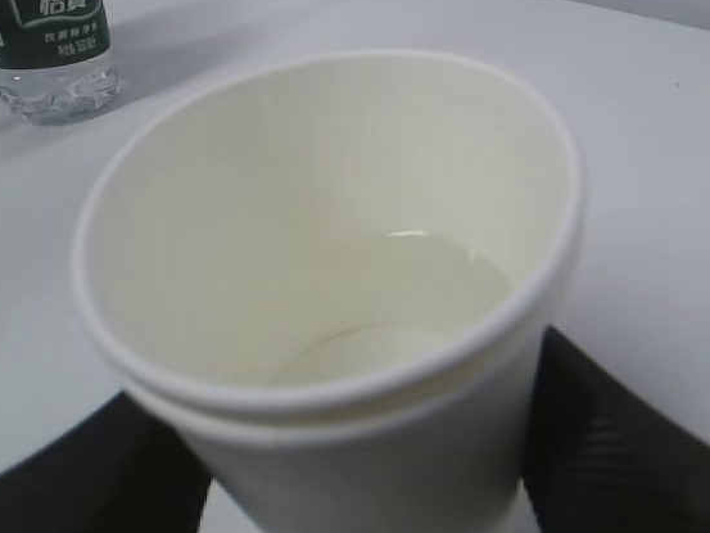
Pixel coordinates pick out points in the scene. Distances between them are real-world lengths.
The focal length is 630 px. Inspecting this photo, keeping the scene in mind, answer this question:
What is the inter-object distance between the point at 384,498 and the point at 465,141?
5.9 cm

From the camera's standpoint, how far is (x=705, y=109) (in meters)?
0.238

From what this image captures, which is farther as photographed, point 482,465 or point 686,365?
point 686,365

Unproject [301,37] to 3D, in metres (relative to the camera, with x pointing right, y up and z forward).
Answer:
(-0.032, 0.135, 0.367)

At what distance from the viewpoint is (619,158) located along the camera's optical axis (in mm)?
223

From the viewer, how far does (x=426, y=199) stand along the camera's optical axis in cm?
12.0

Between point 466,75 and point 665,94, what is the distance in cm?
19.1

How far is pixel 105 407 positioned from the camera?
9.0cm

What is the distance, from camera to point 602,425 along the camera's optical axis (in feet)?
0.279

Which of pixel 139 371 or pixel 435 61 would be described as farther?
pixel 435 61

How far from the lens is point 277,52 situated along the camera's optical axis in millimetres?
354

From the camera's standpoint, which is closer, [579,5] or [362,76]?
[362,76]

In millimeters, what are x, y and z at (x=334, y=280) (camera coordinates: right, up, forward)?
(-4, -3, 135)

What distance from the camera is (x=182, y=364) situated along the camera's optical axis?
99 millimetres

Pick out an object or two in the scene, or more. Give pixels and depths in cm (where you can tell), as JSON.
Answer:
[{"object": "little clear water", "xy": [429, 288]}, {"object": "cup", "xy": [281, 183], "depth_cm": 11.6}]

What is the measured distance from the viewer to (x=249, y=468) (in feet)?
0.244

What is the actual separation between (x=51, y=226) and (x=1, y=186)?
5.2 centimetres
